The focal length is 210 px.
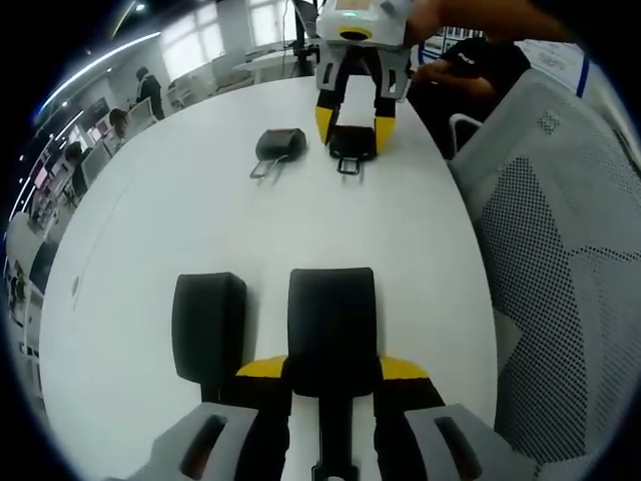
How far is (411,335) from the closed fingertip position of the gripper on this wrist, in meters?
0.052

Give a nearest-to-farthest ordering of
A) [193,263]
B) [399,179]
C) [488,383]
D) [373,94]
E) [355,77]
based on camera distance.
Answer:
[488,383] < [193,263] < [399,179] < [373,94] < [355,77]

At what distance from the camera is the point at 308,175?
0.203m

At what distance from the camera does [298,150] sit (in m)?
0.224

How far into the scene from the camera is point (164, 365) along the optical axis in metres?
0.115

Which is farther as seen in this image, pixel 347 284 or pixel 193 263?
pixel 193 263

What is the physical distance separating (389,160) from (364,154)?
0.098 feet

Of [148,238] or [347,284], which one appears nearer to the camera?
[347,284]

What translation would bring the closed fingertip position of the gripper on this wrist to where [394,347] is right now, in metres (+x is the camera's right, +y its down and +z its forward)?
(0.038, 0.002, 0.008)

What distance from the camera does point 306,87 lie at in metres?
0.380

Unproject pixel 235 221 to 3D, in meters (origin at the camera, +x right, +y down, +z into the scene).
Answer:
(-0.085, -0.029, 0.178)

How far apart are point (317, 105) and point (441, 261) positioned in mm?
204

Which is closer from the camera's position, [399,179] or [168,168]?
[399,179]

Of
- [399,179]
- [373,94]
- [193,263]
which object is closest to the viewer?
[193,263]

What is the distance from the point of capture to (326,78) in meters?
0.175

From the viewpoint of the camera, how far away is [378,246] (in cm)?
16.1

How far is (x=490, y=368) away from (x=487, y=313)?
0.044 m

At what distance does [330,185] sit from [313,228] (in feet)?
0.172

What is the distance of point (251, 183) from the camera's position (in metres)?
0.203

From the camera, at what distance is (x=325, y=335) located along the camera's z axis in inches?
3.90

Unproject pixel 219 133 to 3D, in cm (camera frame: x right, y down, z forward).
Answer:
(-18.3, -20.1, 27.9)

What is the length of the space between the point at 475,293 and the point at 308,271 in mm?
129

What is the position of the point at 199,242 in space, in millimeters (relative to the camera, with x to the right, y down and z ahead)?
(-119, -11, 170)

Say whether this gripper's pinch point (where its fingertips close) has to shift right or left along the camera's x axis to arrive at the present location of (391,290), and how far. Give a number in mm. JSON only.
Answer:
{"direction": "right", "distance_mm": 40}

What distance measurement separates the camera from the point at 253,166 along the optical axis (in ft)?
0.715

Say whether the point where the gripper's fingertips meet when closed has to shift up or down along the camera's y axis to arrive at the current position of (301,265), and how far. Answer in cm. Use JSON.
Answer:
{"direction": "up", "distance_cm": 5.1}

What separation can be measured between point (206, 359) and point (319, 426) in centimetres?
7.7
